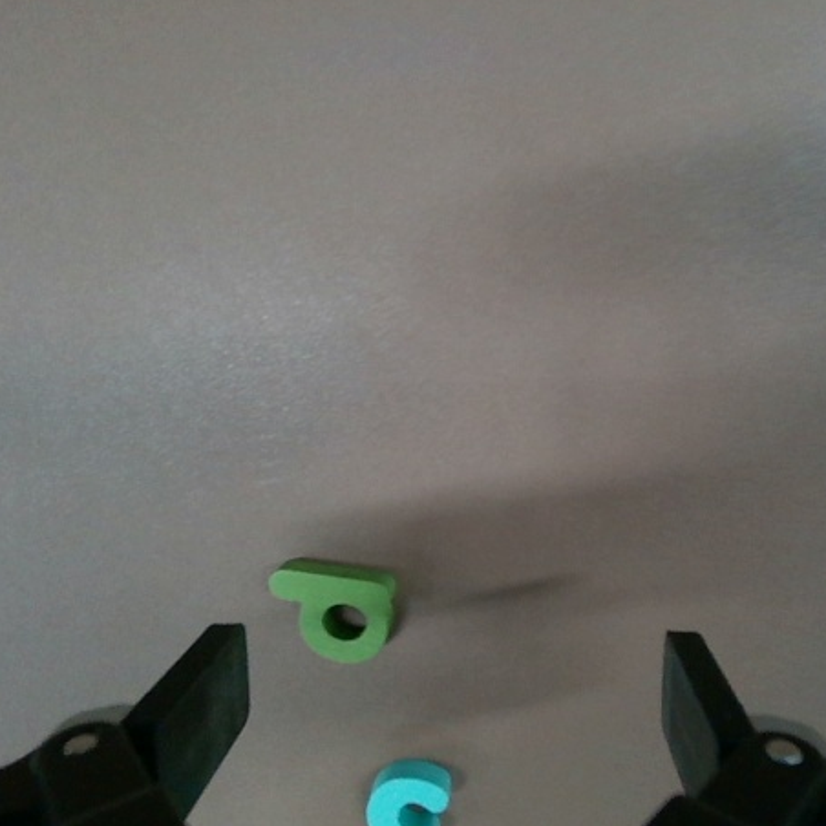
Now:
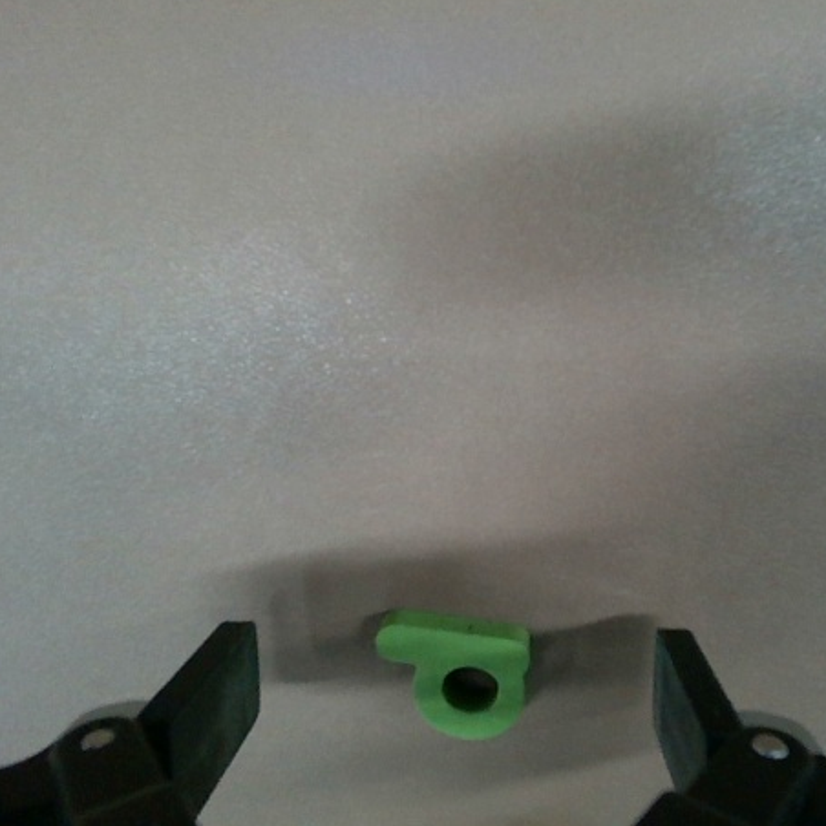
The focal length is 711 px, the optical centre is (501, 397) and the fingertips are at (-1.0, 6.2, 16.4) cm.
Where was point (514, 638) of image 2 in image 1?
[378, 581]
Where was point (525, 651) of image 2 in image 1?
[386, 590]
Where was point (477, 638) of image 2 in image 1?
[349, 581]
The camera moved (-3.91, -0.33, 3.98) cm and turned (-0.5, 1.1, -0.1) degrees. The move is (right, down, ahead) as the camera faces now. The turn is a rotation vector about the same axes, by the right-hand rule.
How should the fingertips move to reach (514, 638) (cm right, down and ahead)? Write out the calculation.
In image 1: (378, 581)
Lens distortion: small
With the camera's turn undone = (378, 581) rotated by (0.5, -1.1, 0.1) degrees = (364, 575)
Parallax in x = 364 - 514 = -150 px
Pixels from centre = 364 - 501 = -137 px
Depth = (focal length * move right - pixels from centre * move ahead) / parallax = (711 * (-3.91) - (-137) * 3.98) / (-150) = (-2780.01 - (-545.26)) / (-150) = -2234.75 / (-150) = 14.9 cm
Right of the camera = (x - centre x) * depth / focal length = (514 - 501) * 14.9 / 711 = 0.3 cm
Down from the camera = (y - centre y) * depth / focal length = (638 - 397) * 14.9 / 711 = 5.1 cm
Offset = (right, down, depth) - fingertips = (0.3, 5.1, 14.9) - (-1.0, 6.2, 16.4) = (1.3, -1.1, -1.5) cm
Would closing now pinch that exact spot? maybe
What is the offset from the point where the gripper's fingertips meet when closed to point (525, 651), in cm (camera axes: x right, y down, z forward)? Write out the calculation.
In image 1: (386, 590)
Lens distortion: small
With the camera's turn undone = (386, 590) rotated by (0.5, -1.1, 0.1) degrees = (372, 584)
Parallax in x = 372 - 525 = -153 px
Pixels from centre = 372 - 501 = -129 px
Depth = (focal length * move right - pixels from centre * move ahead) / parallax = (711 * (-3.91) - (-129) * 3.98) / (-153) = (-2780.01 - (-513.42)) / (-153) = -2266.59 / (-153) = 14.8 cm
Right of the camera = (x - centre x) * depth / focal length = (525 - 501) * 14.8 / 711 = 0.5 cm
Down from the camera = (y - centre y) * depth / focal length = (651 - 397) * 14.8 / 711 = 5.3 cm
Offset = (right, down, depth) - fingertips = (0.5, 5.3, 14.8) - (-1.0, 6.2, 16.4) = (1.5, -0.9, -1.6) cm
Would closing now pinch that exact spot? maybe
